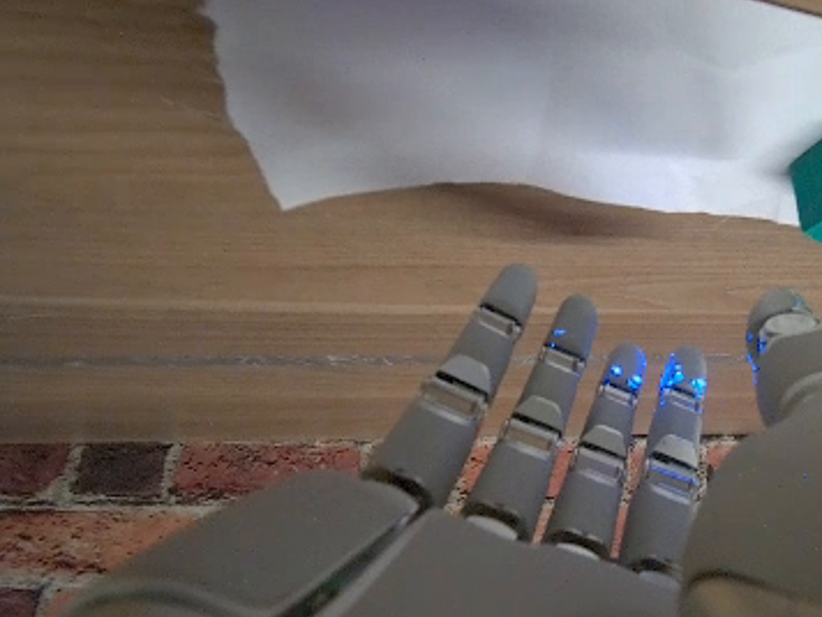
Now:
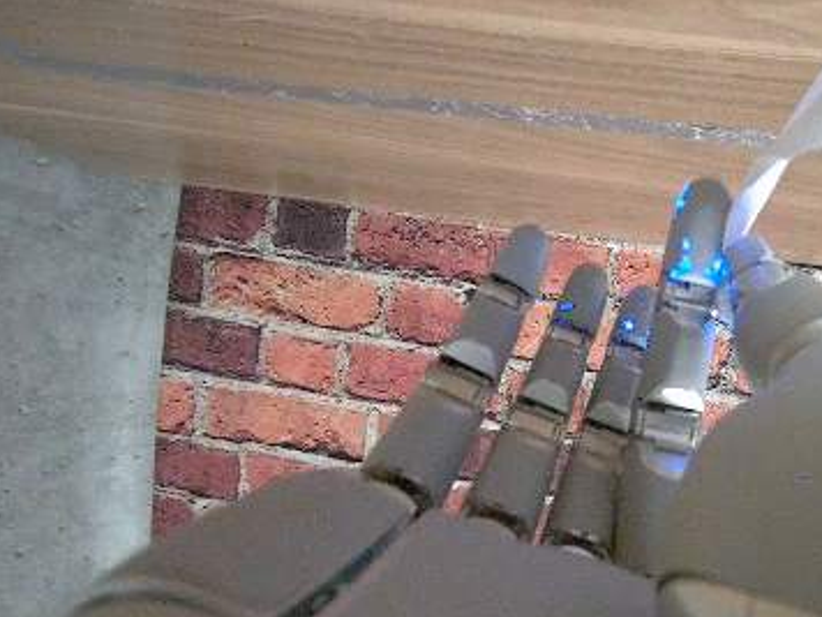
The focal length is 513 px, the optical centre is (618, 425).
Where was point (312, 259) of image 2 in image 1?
[120, 502]
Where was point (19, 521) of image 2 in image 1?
out of view
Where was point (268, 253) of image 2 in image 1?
[64, 502]
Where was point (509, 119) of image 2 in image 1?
[315, 364]
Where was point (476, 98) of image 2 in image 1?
[278, 353]
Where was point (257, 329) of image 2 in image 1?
[36, 591]
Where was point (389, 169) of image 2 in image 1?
[207, 409]
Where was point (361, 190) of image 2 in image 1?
[182, 427]
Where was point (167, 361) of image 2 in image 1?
out of view
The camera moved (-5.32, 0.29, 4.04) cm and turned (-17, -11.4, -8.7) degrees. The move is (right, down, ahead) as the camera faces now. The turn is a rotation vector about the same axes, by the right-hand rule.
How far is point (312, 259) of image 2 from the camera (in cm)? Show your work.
In image 1: (120, 502)
Lens distortion: small, but non-square pixels can throw off triangulation
Estimated depth ~ 57.9 cm
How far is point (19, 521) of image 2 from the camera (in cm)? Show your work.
In image 1: out of view, so can't triangulate
Estimated depth ~ 53.2 cm
